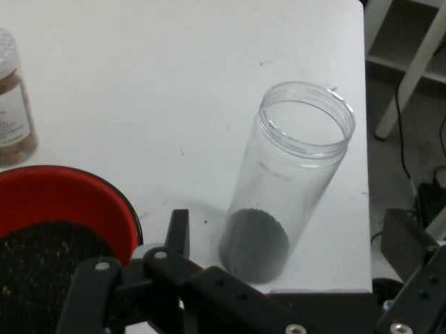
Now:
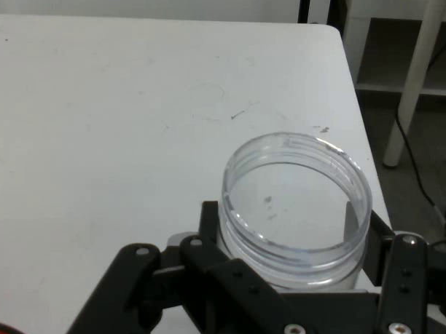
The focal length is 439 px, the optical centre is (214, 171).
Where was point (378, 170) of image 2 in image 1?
[368, 139]
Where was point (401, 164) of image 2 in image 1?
[390, 138]
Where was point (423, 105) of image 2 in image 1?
[421, 87]
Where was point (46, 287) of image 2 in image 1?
[109, 164]
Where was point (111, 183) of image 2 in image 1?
[159, 99]
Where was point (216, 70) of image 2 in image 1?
[252, 21]
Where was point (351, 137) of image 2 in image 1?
[354, 98]
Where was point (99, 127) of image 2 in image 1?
[151, 51]
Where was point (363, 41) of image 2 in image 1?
[382, 17]
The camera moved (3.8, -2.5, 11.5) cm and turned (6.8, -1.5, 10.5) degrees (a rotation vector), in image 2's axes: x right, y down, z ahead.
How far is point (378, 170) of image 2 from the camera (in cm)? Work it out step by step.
Match in image 1: (368, 139)
Lens distortion: small
Without the rotation = (368, 139) rotated by (-6.8, 1.5, -10.5) degrees = (376, 162)
Shift in y = 162 - 170 = -8 px, too small to triangulate
Depth ≈ 123.2 cm
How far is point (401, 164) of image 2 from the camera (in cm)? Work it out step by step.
Match in image 1: (390, 138)
Lens distortion: small
Without the rotation = (390, 138) rotated by (-6.8, 1.5, -10.5) degrees = (398, 157)
Shift in y = 157 - 164 = -7 px, too small to triangulate
Depth ≈ 124.4 cm
